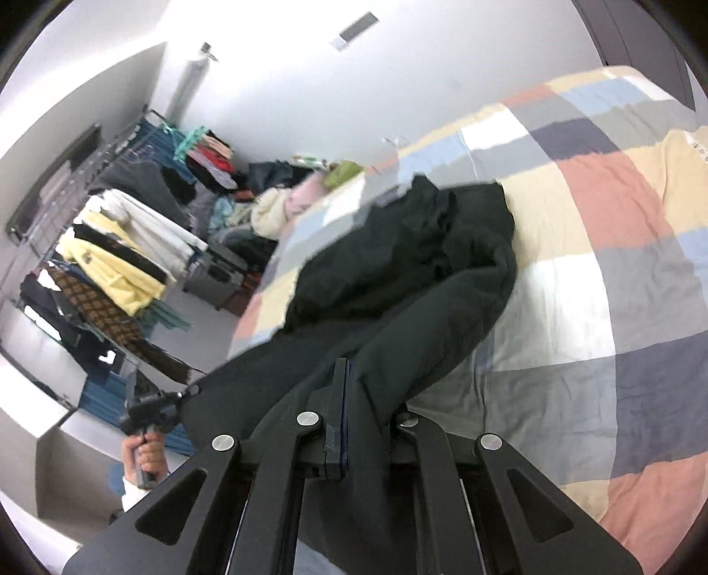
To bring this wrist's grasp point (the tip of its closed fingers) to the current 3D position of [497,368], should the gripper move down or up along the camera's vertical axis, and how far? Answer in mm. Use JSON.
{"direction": "down", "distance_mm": 60}

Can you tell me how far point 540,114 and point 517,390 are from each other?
67.2 cm

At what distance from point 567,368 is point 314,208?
45.31 inches

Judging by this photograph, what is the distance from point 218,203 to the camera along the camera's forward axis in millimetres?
1934

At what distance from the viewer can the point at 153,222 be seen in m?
1.19

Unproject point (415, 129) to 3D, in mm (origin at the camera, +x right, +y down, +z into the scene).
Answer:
(419, -1122, 1541)

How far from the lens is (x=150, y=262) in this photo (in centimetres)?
106.3

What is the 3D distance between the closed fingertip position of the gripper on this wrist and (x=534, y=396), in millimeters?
271

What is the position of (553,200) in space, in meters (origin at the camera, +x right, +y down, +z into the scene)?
(0.356, -0.170, 0.363)

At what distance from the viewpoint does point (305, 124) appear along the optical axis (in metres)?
1.66

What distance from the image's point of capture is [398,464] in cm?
6.8

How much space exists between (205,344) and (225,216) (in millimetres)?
1137

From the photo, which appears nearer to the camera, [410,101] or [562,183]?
[562,183]

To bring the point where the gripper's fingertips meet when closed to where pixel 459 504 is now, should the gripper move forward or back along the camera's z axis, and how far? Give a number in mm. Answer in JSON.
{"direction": "back", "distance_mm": 84}

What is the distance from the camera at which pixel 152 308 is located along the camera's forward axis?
4.647ft

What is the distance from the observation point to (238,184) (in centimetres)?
193.7

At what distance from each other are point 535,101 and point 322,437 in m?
0.88

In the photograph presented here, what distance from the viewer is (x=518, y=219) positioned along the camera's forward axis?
408mm

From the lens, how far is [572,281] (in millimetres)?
289

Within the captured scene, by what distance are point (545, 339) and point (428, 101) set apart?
1682 millimetres

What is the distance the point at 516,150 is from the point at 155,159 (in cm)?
186.7

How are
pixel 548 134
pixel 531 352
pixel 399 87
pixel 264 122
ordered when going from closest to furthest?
pixel 531 352 → pixel 548 134 → pixel 399 87 → pixel 264 122

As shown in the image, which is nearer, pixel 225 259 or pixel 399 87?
pixel 399 87

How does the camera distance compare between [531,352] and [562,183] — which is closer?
[531,352]

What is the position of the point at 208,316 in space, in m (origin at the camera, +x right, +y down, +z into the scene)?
(-1.332, 0.178, 2.254)

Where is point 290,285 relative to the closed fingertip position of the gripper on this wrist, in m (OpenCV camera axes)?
(-0.219, -0.077, 0.807)

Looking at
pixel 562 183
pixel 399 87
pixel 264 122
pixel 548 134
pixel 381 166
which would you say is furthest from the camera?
pixel 264 122
